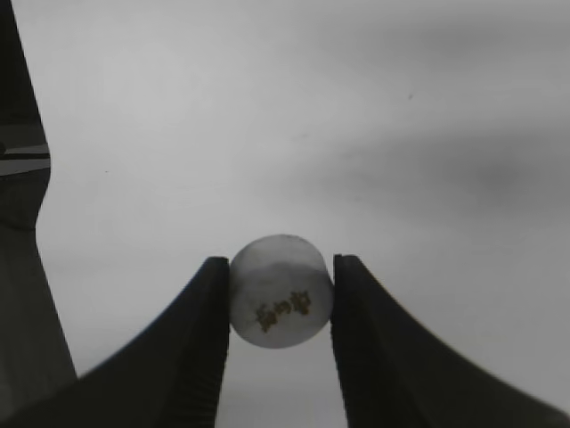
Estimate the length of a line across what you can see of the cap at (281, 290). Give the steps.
Actual span ≈ 3.0 cm
Endpoints: (281, 234), (281, 348)
Span in the image = 348 − 234 = 114 px
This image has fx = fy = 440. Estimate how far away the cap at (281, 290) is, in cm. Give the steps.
Distance from the camera = focal length × actual span ÷ span in the image = 440 × 3.0 ÷ 114 = 11.6 cm
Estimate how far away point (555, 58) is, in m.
0.22
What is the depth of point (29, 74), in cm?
24.6
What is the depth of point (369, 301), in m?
0.09
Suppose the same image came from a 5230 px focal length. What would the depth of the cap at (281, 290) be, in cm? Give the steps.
Distance from the camera = focal length × actual span ÷ span in the image = 5230 × 3.0 ÷ 114 = 137.6 cm
